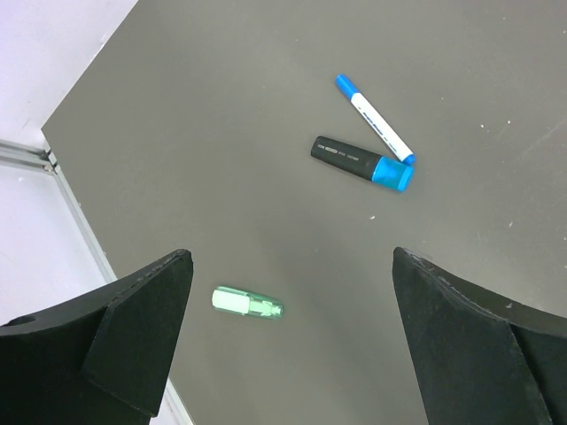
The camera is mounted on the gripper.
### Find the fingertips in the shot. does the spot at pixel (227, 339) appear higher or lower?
The spot at pixel (227, 339) is lower in the shot.

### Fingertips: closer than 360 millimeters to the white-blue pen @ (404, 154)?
yes

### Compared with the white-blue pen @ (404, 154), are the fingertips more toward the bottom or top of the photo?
The fingertips are nearer the bottom of the photo than the white-blue pen @ (404, 154).

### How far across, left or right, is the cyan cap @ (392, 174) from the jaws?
9.7 centimeters to the right, roughly.

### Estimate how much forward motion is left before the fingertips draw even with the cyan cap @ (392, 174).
Roughly 15.8 centimeters ahead of the tips.

